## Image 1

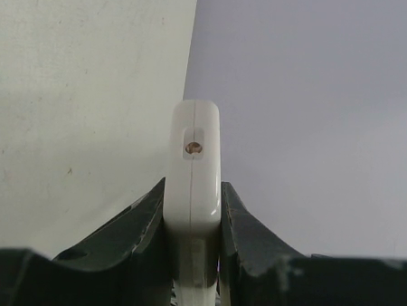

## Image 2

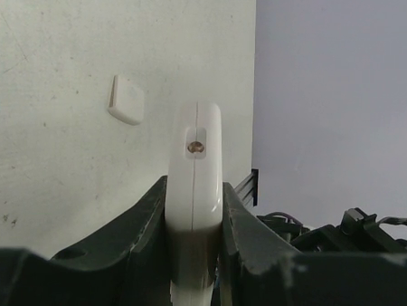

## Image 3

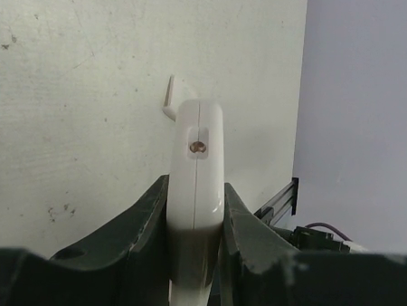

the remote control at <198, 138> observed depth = 11 centimeters.
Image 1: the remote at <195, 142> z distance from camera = 11 centimeters.
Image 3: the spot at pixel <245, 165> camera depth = 52 centimeters.
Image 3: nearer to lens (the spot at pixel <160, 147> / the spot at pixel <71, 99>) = The spot at pixel <71, 99>.
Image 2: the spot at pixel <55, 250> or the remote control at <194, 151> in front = The remote control at <194, 151>.
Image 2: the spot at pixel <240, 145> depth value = 74 centimeters.
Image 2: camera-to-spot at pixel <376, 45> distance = 73 centimeters.
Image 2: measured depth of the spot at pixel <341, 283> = 3 centimeters.
